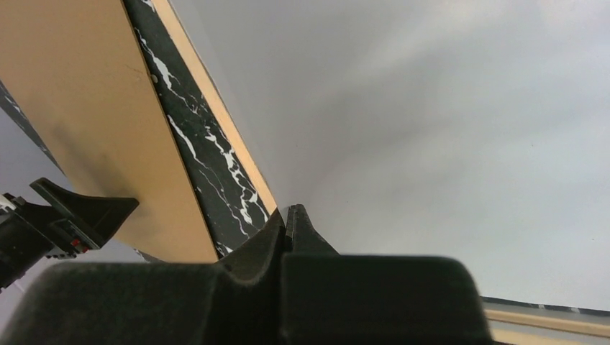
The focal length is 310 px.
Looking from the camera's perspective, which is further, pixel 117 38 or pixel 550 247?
pixel 117 38

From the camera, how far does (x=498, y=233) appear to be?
0.690 ft

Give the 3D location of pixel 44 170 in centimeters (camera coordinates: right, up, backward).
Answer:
(-47.2, 0.9, -55.8)

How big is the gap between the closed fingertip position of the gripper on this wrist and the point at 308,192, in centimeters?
12.1

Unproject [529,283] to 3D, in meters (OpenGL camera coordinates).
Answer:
(0.160, -0.077, -0.221)

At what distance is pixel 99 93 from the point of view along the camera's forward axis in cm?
33.3

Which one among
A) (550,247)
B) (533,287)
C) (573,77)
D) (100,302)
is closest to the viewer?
(100,302)

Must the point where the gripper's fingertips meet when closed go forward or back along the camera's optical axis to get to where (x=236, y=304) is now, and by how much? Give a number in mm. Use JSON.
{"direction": "back", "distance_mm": 104}

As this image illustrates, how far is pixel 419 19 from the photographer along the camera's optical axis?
0.528 feet

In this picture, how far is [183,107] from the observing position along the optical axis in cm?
28.5

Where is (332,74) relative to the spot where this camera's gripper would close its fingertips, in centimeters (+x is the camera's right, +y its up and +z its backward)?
(2.5, 8.3, -5.1)

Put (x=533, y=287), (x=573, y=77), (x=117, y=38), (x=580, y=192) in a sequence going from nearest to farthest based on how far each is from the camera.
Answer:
(x=573, y=77)
(x=580, y=192)
(x=533, y=287)
(x=117, y=38)

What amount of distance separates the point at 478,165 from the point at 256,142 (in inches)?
6.55

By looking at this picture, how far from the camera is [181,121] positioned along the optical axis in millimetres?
298

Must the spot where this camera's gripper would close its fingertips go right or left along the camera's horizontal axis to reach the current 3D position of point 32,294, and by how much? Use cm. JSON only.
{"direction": "left", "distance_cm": 2.0}

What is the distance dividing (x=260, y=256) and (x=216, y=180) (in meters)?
0.257

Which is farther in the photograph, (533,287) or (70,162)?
(70,162)

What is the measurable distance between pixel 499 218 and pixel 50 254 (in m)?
0.472

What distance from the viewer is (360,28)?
17.7 centimetres

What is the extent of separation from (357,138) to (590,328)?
204 millimetres

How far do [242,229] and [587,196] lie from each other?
29.9 cm

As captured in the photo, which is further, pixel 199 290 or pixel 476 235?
pixel 476 235

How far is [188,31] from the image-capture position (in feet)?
0.757

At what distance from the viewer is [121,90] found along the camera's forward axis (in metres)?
0.312

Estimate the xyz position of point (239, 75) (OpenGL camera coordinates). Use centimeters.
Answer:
(-4.9, 7.5, -23.3)

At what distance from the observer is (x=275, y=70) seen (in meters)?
0.218

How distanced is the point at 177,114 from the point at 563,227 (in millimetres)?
312
